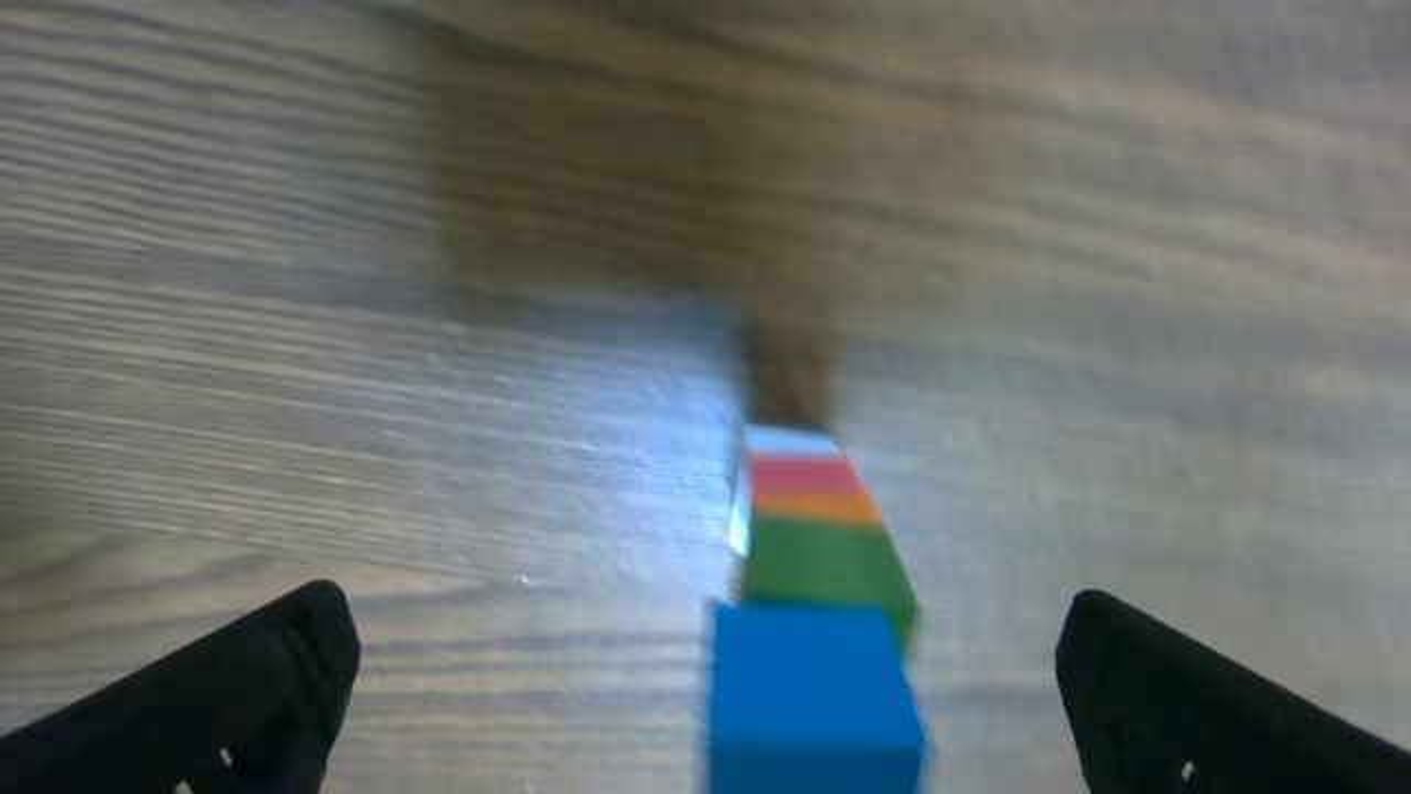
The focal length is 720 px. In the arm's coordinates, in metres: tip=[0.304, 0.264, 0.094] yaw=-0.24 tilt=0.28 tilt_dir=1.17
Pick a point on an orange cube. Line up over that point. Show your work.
Orange cube: at (814, 506)
Spot straight below the gripper: (719, 383)
Gap right in the picture ~ 0.019 m
Gap up in the picture ~ -0.008 m
Picture right, in the arm's axes = (cos(yaw), sin(yaw)) = (cos(-0.24), sin(-0.24)) = (0.971, -0.238)
Picture up, in the arm's axes = (-sin(yaw), cos(yaw)) = (0.238, 0.971)
Move = gap right * picture right + gap up * picture up = 0.019 * (0.971, -0.238) + (-0.008) * (0.238, 0.971) = (0.017, -0.012) m
Goal = tip + move = (0.304, 0.264) + (0.017, -0.012) = (0.321, 0.252) m
Length of the move = sqrt(0.017**2 + (-0.012)**2) = 0.021 m
Lined up to begin with (within 0.02 m)? 0.021 >= 0.02, so no
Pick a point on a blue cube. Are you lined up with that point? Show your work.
Blue cube: at (814, 684)
Spot straight below the gripper: (719, 383)
Gap right in the picture ~ 0.014 m
Gap up in the picture ~ -0.011 m
Picture right, in the arm's axes = (cos(yaw), sin(yaw)) = (cos(-0.24), sin(-0.24)) = (0.971, -0.238)
Picture up, in the arm's axes = (-sin(yaw), cos(yaw)) = (0.238, 0.971)
Move = gap right * picture right + gap up * picture up = 0.014 * (0.971, -0.238) + (-0.011) * (0.238, 0.971) = (0.011, -0.014) m
Goal = tip + move = (0.304, 0.264) + (0.011, -0.014) = (0.315, 0.250) m
Length of the move = sqrt(0.011**2 + (-0.014)**2) = 0.018 m
Lined up (within 0.02 m)? 0.018 < 0.02, so yes
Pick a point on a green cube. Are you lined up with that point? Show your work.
Green cube: at (832, 572)
Spot straight below the gripper: (719, 383)
Gap right in the picture ~ 0.021 m
Gap up in the picture ~ -0.009 m
Picture right, in the arm's axes = (cos(yaw), sin(yaw)) = (cos(-0.24), sin(-0.24)) = (0.971, -0.238)
Picture up, in the arm's axes = (-sin(yaw), cos(yaw)) = (0.238, 0.971)
Move = gap right * picture right + gap up * picture up = 0.021 * (0.971, -0.238) + (-0.009) * (0.238, 0.971) = (0.018, -0.014) m
Goal = tip + move = (0.304, 0.264) + (0.018, -0.014) = (0.322, 0.250) m
Length of the move = sqrt(0.018**2 + (-0.014)**2) = 0.023 m
Lined up (within 0.02 m)? 0.023 >= 0.02, so no
